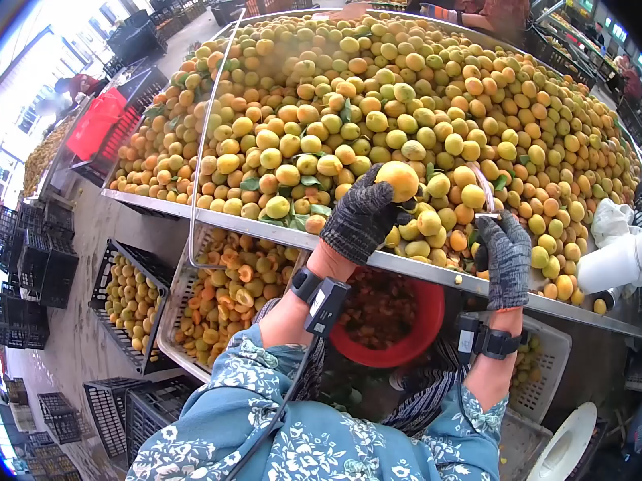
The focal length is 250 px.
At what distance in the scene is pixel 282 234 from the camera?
0.42 metres

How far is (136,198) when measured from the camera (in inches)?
20.47

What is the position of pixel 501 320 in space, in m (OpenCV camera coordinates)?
(0.220, 0.093, 0.229)

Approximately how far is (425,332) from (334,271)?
1.207 ft

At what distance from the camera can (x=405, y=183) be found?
256 mm

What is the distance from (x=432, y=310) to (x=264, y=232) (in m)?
0.43

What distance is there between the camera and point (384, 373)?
709 mm

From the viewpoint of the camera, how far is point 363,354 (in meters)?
0.56

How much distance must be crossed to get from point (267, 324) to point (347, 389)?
0.56 meters

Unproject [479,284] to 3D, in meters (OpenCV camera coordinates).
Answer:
(0.257, 0.067, 0.335)

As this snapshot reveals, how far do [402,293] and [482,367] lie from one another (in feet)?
1.37

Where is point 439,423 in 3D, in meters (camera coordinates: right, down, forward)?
(0.176, 0.265, 0.255)

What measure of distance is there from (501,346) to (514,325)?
0.03 m

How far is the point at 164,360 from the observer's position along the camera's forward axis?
69.9cm

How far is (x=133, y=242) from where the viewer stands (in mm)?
1016

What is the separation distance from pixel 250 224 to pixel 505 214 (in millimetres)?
411

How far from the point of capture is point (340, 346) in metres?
0.56

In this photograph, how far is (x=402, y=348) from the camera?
0.57 metres
